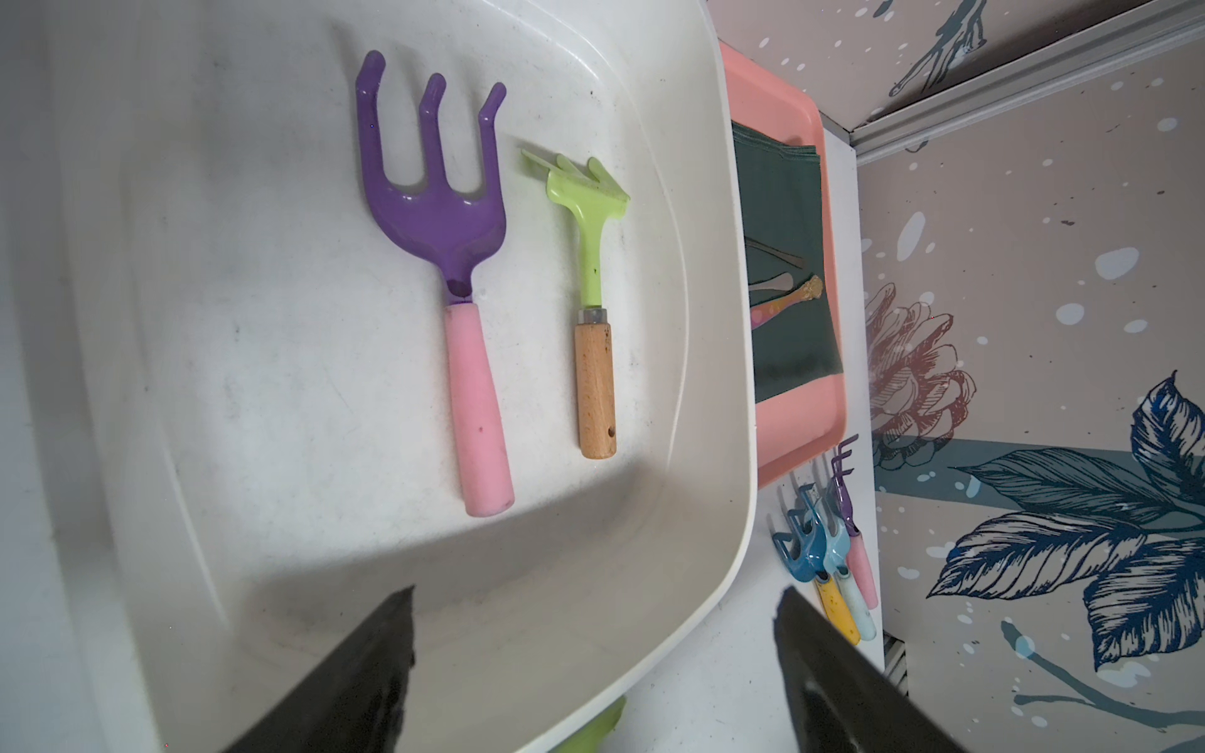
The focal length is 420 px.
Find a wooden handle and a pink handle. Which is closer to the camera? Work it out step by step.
Wooden handle: pixel (592, 336), depth ≈ 25.8 cm
Pink handle: pixel (487, 487), depth ≈ 21.3 cm
Depths: 21.3 < 25.8
Closer to the camera: pink handle
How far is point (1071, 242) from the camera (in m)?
0.504
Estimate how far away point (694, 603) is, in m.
0.230
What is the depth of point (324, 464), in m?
0.188
